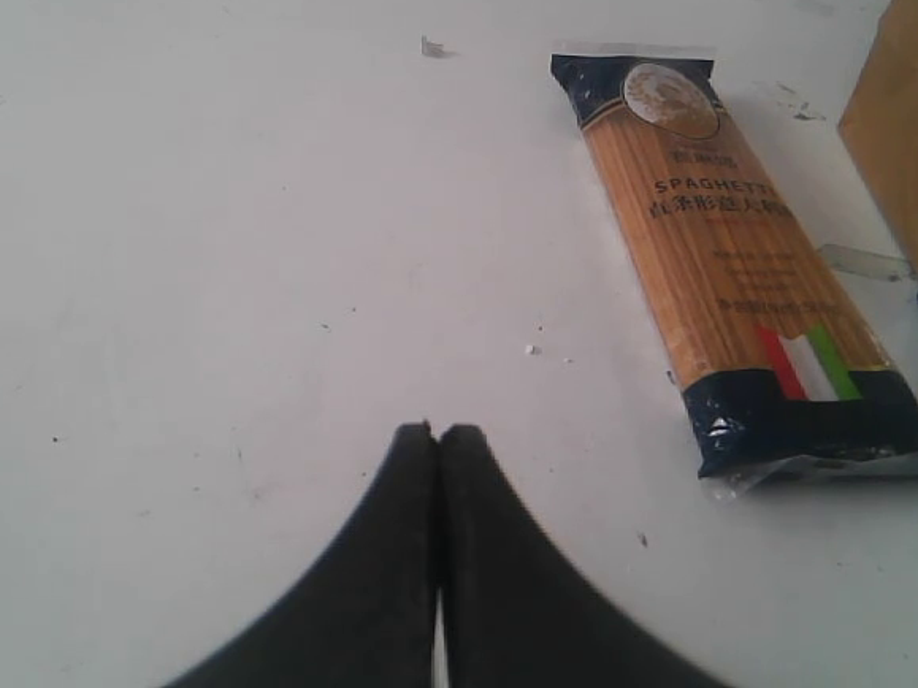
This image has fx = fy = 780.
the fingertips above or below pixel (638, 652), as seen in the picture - Above.
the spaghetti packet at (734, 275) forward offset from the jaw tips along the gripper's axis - 22.9 centimetres.
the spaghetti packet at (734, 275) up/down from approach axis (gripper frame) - 5.3 centimetres down.
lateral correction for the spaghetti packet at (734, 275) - 13.6 centimetres to the right.
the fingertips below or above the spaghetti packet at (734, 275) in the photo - Below.
